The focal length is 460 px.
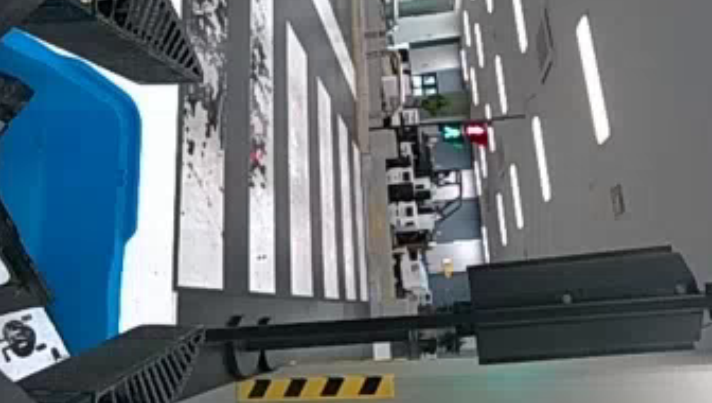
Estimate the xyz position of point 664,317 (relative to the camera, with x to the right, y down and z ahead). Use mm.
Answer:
(980, 368, 1428)

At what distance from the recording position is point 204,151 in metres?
2.254

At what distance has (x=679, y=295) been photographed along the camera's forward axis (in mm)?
1409

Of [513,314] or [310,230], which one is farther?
[310,230]

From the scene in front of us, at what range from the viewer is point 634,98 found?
351.3 cm

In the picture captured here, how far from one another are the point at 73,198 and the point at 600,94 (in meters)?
4.450

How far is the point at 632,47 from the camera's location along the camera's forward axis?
3507mm

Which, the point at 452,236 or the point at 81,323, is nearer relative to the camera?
the point at 81,323

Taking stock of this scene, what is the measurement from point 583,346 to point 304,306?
2372 millimetres

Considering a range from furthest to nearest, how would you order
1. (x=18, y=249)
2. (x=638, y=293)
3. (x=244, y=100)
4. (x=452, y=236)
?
(x=452, y=236) → (x=244, y=100) → (x=638, y=293) → (x=18, y=249)

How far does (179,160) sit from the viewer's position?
6.598ft

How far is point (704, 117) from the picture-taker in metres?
2.755

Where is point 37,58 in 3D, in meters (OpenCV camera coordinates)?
(-0.216, -0.097, 0.314)

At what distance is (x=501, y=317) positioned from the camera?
1461 millimetres

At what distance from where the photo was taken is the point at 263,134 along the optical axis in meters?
3.073

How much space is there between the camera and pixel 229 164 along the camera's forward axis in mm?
2524

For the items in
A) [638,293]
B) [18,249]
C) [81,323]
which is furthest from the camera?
[638,293]

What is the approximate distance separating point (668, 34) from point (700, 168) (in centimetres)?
97.6

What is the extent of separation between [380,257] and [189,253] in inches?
190.14

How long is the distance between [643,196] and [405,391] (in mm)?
2498

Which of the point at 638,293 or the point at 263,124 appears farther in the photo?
the point at 263,124

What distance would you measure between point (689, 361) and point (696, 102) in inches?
64.48

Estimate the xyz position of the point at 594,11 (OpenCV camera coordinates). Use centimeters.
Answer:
(215.3, -171.6, 407.9)
